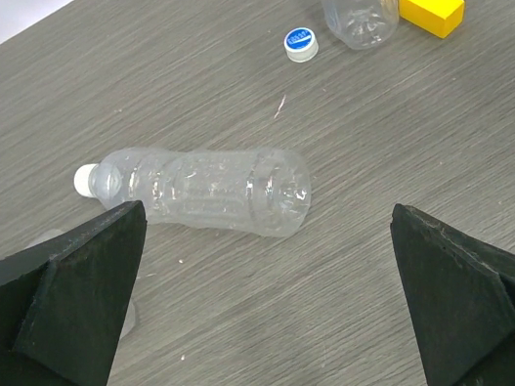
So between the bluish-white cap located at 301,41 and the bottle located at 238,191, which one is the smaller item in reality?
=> bluish-white cap
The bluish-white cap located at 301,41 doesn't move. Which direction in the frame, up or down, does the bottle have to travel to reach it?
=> up
